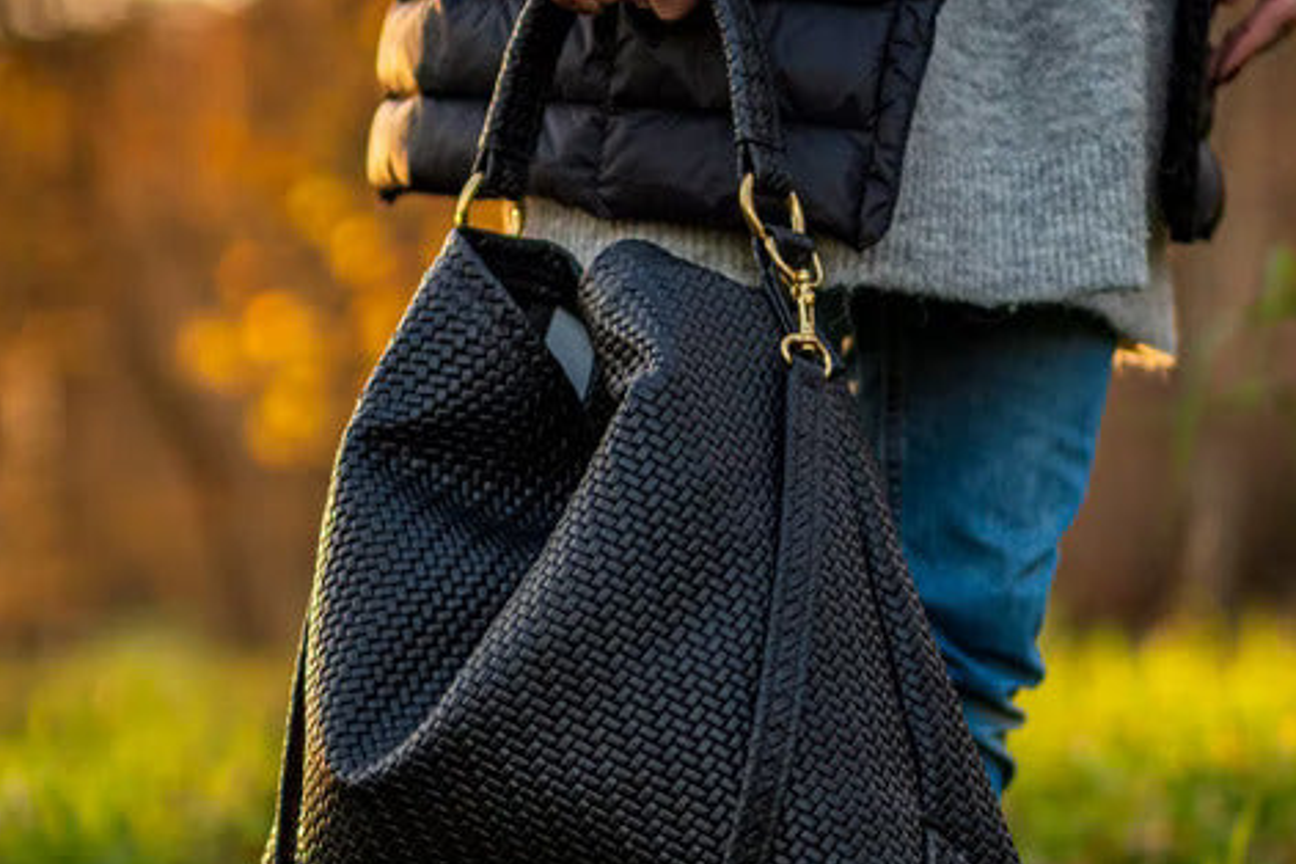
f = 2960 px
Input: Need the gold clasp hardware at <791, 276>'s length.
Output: 0.10 m
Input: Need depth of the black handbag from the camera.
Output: 1.29 m
